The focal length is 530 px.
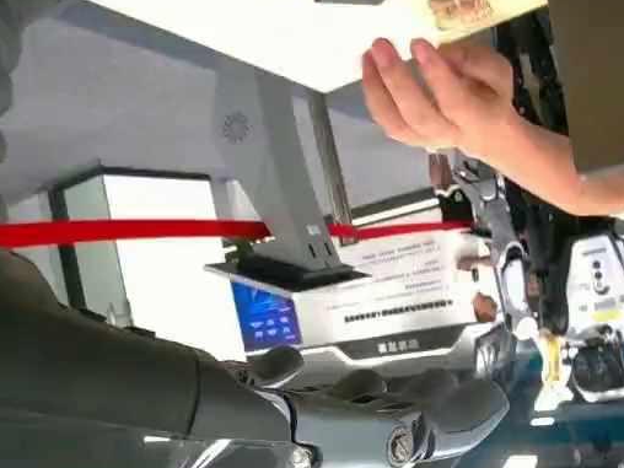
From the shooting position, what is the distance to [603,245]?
6.347 feet

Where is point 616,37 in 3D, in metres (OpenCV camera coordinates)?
(0.195, -0.127, 0.326)

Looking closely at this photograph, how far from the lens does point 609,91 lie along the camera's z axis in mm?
319

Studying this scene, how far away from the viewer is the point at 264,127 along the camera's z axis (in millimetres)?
1602

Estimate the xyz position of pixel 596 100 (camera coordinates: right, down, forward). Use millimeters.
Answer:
(181, -86, 323)

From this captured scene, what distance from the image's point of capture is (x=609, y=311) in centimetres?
192.3

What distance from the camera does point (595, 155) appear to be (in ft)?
1.034

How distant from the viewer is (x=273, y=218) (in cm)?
158.7

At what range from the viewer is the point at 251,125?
1.623 meters

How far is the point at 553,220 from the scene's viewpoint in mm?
2032

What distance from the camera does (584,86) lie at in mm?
330
